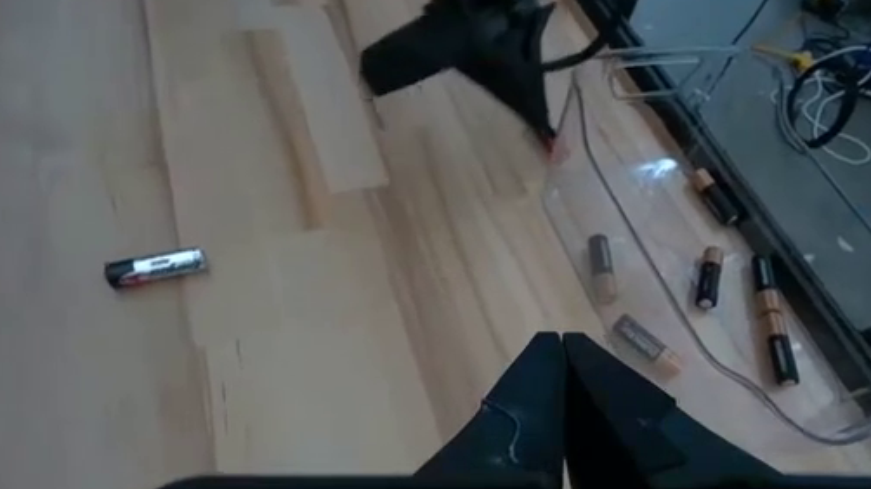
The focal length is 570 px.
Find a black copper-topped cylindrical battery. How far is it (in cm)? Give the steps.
Position in the image: (715, 198)
Edge pixels: (697, 170), (733, 225)
Size in pixels = sqrt((733 - 697)^2 + (225 - 170)^2) = 66 px
Physical size: about 5.2 cm
Distance = focal length * physical size / size in pixels = 570 * 5.2 / 66 = 44.9 cm
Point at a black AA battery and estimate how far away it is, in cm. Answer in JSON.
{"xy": [708, 286], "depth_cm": 39.1}
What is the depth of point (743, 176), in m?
0.452
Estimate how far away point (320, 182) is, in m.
0.379
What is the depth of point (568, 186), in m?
0.427
